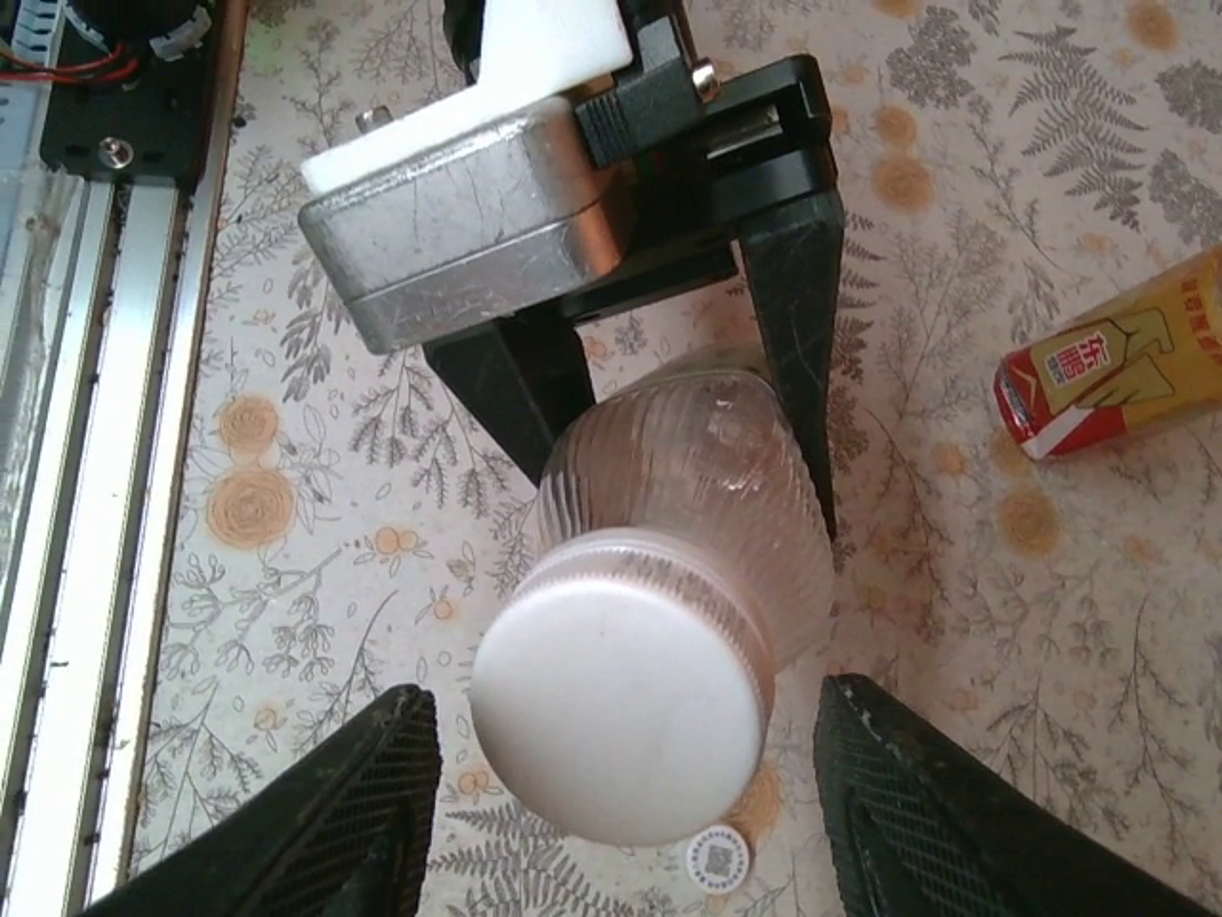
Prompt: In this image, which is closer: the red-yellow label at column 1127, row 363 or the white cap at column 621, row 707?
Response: white cap

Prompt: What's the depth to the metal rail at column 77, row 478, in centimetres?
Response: 33.7

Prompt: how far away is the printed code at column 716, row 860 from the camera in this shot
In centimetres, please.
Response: 32.9

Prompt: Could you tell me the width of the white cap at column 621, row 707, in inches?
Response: 1.5

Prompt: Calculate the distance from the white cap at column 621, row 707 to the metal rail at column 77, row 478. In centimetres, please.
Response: 34.6

